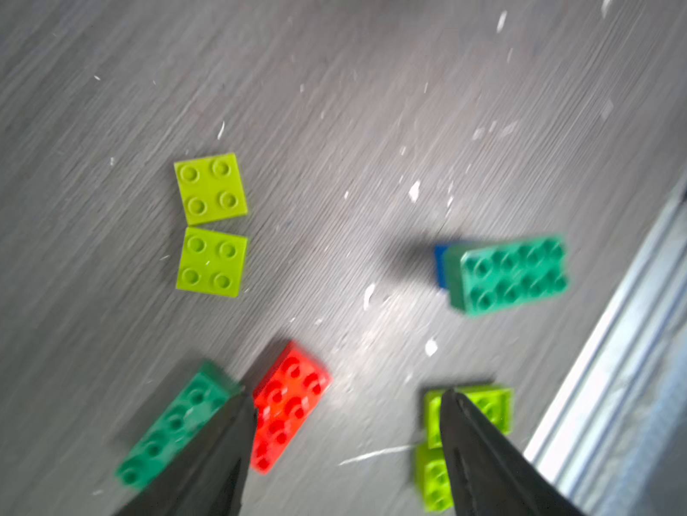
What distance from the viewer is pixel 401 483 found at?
0.699 ft

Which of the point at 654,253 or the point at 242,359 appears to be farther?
the point at 654,253

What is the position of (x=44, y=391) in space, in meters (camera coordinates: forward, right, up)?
(0.159, -0.164, -0.069)

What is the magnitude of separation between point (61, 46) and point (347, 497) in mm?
309

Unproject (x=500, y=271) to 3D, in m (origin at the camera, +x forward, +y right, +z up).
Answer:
(0.151, 0.082, -0.006)

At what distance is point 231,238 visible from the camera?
158 millimetres

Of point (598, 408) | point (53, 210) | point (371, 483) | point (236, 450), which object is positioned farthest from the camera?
point (598, 408)

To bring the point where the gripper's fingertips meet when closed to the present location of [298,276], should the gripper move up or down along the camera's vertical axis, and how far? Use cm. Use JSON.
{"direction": "up", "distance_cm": 3.7}

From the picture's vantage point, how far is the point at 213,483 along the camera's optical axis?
7.7 cm

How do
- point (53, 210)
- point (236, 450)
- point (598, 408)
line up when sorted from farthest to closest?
point (598, 408)
point (53, 210)
point (236, 450)

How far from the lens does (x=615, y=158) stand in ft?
0.792

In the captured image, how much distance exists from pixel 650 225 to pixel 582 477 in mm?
212

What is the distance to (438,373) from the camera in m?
0.215

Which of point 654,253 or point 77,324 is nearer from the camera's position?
point 77,324

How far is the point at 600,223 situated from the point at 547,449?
0.181 meters

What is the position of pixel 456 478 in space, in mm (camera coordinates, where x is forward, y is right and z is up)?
(82, 31, -57)

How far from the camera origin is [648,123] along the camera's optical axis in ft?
0.812

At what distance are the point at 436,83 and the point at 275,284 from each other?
17.1cm

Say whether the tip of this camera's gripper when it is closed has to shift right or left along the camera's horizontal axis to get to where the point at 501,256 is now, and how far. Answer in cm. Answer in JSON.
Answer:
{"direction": "right", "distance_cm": 8.3}

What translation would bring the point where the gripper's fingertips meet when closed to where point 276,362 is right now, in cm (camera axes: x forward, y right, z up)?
(8.6, -4.2, -1.3)

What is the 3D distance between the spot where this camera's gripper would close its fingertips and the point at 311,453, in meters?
0.126

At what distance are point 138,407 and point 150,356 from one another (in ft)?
0.095

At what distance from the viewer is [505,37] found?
21.1 centimetres

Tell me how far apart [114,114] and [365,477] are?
266 millimetres

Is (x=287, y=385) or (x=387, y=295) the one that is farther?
(x=387, y=295)

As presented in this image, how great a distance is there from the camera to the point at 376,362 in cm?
20.3

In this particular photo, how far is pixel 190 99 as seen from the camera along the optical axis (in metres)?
0.166
